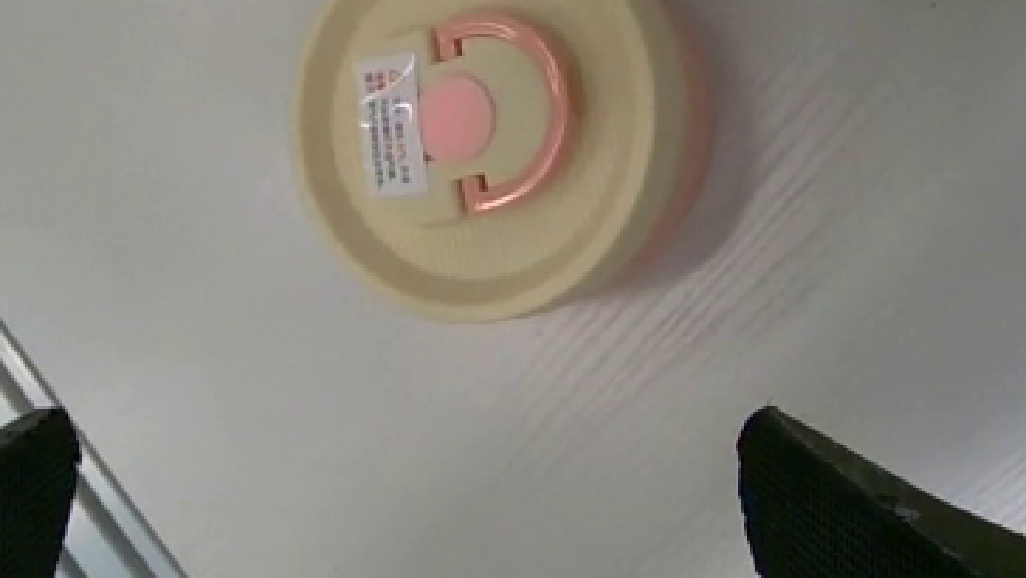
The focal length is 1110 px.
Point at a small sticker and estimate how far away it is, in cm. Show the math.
Position in the image: (387, 83)
Edges: (384, 58), (397, 196)
Size in the image = √((397 − 384)² + (196 − 58)²) = 139 px
True size ≈ 3.9 cm
Depth = focal length × true size ÷ size in the image = 1110 × 3.9 ÷ 139 = 31.1 cm
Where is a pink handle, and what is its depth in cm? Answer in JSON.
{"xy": [489, 21], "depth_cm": 30.1}
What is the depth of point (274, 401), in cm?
41.9
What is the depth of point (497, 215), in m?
0.310
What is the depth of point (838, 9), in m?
0.321
